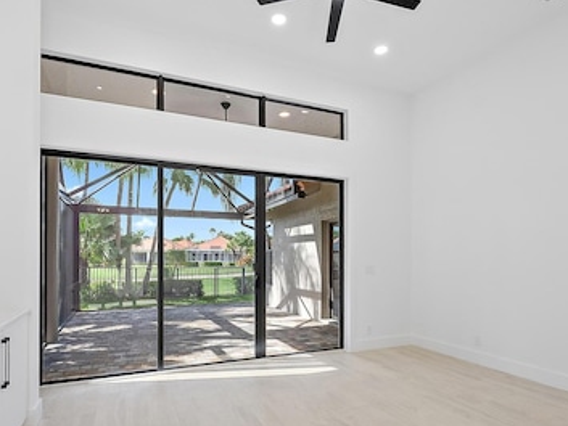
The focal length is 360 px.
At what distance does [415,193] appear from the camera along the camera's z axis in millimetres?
5548

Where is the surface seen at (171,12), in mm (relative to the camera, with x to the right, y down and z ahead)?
(-1162, -1998, 3932)

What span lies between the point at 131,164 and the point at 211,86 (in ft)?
4.41

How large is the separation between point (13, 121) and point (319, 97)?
3513 mm

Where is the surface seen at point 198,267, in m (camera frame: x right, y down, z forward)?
(-1.04, 0.69, 4.25)

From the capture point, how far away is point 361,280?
499cm

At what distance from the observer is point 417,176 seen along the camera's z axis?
555 cm

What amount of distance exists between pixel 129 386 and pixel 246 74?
3.78 m

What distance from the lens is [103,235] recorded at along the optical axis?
384cm

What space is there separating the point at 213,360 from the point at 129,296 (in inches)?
50.1

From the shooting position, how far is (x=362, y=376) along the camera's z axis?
376 cm

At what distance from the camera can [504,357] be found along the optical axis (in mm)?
4045

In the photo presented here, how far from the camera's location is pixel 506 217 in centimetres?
431

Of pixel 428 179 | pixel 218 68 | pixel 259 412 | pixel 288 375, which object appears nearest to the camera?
pixel 259 412

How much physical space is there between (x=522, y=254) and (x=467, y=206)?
92 cm

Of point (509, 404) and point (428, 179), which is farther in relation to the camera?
point (428, 179)

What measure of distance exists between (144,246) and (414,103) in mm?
4453

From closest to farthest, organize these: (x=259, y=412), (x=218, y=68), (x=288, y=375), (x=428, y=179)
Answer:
(x=259, y=412)
(x=288, y=375)
(x=218, y=68)
(x=428, y=179)

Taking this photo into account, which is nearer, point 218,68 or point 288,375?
point 288,375

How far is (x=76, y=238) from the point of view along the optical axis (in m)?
3.82

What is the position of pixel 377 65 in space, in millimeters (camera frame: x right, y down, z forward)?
(1181, -1842, 4996)

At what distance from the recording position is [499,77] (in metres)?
4.61
